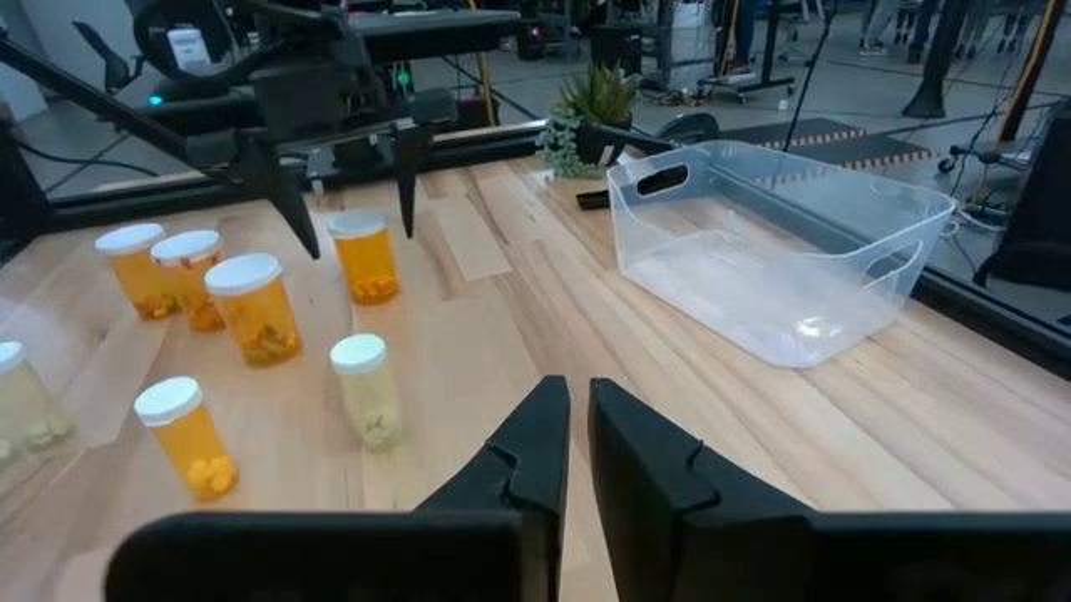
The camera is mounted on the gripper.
(1) Before the grasp: does the small pale bottle at (358, 352) fit within a 0.06 metres grip aperture? Write 1 for yes and 0 for no.
Solution: 1
(2) What is the true length of the small pale bottle at (358, 352), not its size in pixels, in m? No need to be exact. Digits only.
Solution: 0.07
